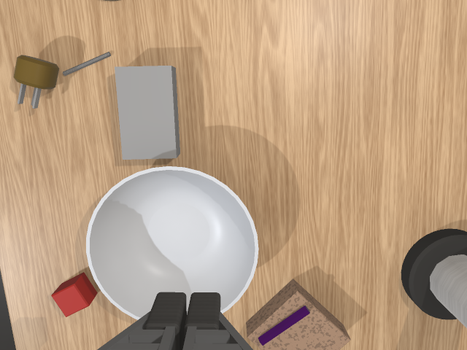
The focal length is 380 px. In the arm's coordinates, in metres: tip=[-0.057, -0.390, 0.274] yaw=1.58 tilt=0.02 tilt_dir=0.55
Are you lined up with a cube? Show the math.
Cube: pixel (74, 294)
Spot straight below the gripper: (217, 154)
Gap right in the picture ≈ -0.133 m
Gap up in the picture ≈ -0.131 m
Picture right, in the arm's axes = (cos(yaw), sin(yaw)) = (cos(1.58), sin(1.58)) = (-0.009, 1.000)
Picture up, in the arm's axes = (-sin(yaw), cos(yaw)) = (-1.000, -0.009)
Move = gap right × picture right + gap up × picture up = -0.133 × (-0.009, 1.000) + (-0.131) × (-1.000, -0.009) = (0.132, -0.132) m
Goal = tip + move = (-0.057, -0.390) + (0.132, -0.132) = (0.075, -0.522) m
Distance to move = √(0.132² + (-0.132)²) = 0.187 m
Lined up (within 0.02 m)? 0.187 ≥ 0.02, so no
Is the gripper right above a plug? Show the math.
Plug: pixel (34, 76)
Spot straight below the gripper: (217, 154)
Gap right in the picture ≈ -0.148 m
Gap up in the picture ≈ 0.067 m
Picture right, in the arm's axes = (cos(yaw), sin(yaw)) = (cos(1.58), sin(1.58)) = (-0.009, 1.000)
Picture up, in the arm's axes = (-sin(yaw), cos(yaw)) = (-1.000, -0.009)
Move = gap right × picture right + gap up × picture up = -0.148 × (-0.009, 1.000) + 0.067 × (-1.000, -0.009) = (-0.066, -0.149) m
Goal = tip + move = (-0.057, -0.390) + (-0.066, -0.149) = (-0.123, -0.539) m
Distance to move = √((-0.066)² + (-0.149)²) = 0.163 m
Lined up (within 0.02 m)? 0.163 ≥ 0.02, so no
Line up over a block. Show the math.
Block: pixel (148, 111)
Spot straight below the gripper: (217, 154)
Gap right in the picture ≈ -0.058 m
Gap up in the picture ≈ 0.041 m
Picture right, in the arm's axes = (cos(yaw), sin(yaw)) = (cos(1.58), sin(1.58)) = (-0.009, 1.000)
Picture up, in the arm's axes = (-sin(yaw), cos(yaw)) = (-1.000, -0.009)
Move = gap right × picture right + gap up × picture up = -0.058 × (-0.009, 1.000) + 0.041 × (-1.000, -0.009) = (-0.040, -0.058) m
Goal = tip + move = (-0.057, -0.390) + (-0.040, -0.058) = (-0.097, -0.448) m
Distance to move = √((-0.040)² + (-0.058)²) = 0.070 m
Lined up before the move (within 0.02 m)? 0.070 ≥ 0.02, so no
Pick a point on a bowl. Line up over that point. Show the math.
Bowl: pixel (171, 240)
Spot straight below the gripper: (217, 154)
Gap right in the picture ≈ -0.045 m
Gap up in the picture ≈ -0.085 m
Picture right, in the arm's axes = (cos(yaw), sin(yaw)) = (cos(1.58), sin(1.58)) = (-0.009, 1.000)
Picture up, in the arm's axes = (-sin(yaw), cos(yaw)) = (-1.000, -0.009)
Move = gap right × picture right + gap up × picture up = -0.045 × (-0.009, 1.000) + (-0.085) × (-1.000, -0.009) = (0.085, -0.044) m
Goal = tip + move = (-0.057, -0.390) + (0.085, -0.044) = (0.028, -0.434) m
Distance to move = √(0.085² + (-0.044)²) = 0.096 m
Lined up before the move (within 0.02 m)? 0.096 ≥ 0.02, so no
